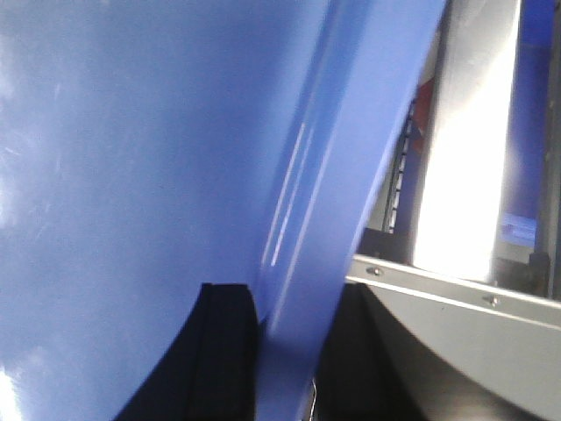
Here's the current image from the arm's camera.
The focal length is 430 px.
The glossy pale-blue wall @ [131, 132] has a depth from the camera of 0.159 meters.
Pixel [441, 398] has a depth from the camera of 0.065 meters.
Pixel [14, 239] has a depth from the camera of 0.165 meters.
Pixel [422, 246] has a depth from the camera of 0.208 meters.
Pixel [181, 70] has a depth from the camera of 0.158 meters.
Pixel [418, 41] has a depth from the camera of 0.086 meters.
